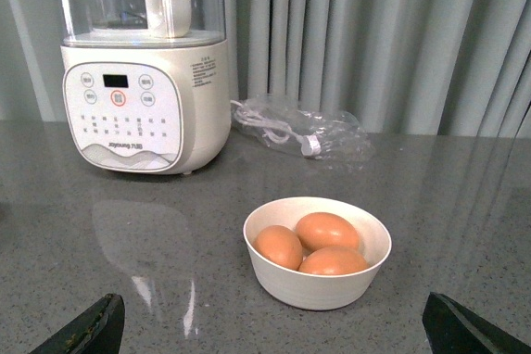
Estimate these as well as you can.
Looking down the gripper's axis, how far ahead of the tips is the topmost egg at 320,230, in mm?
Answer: 199 mm
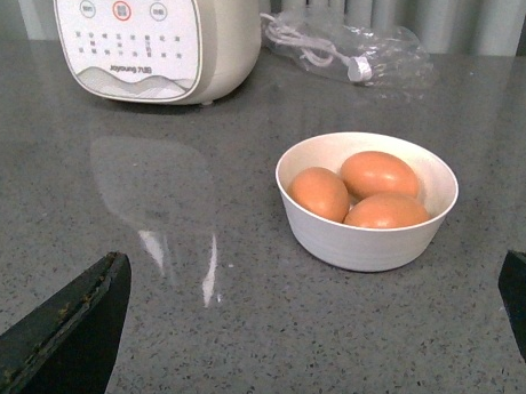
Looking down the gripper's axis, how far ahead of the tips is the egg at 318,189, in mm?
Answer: 175 mm
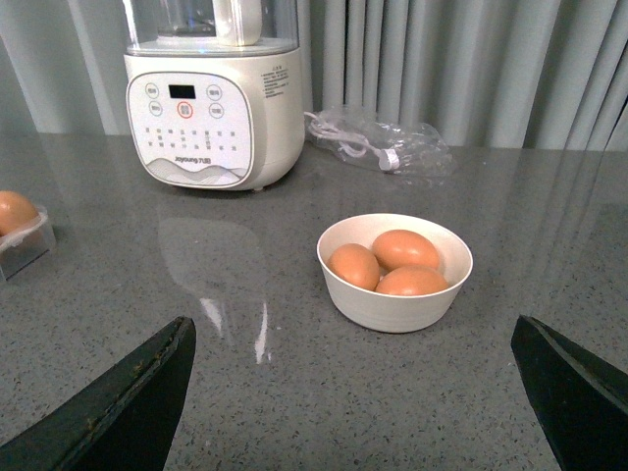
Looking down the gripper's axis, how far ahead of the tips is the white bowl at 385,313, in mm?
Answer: 134 mm
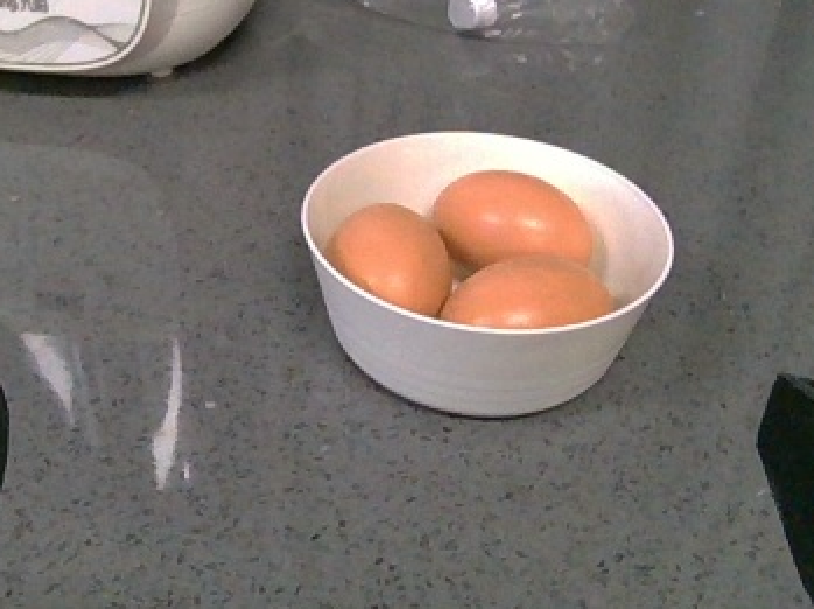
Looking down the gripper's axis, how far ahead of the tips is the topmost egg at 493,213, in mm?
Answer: 202 mm
